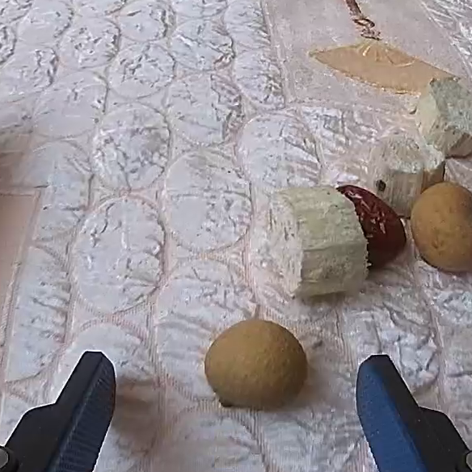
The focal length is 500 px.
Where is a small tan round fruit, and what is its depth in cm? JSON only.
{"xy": [255, 365], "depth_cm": 11.5}
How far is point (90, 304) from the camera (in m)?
0.141
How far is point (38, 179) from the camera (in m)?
0.166
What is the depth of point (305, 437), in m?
0.123
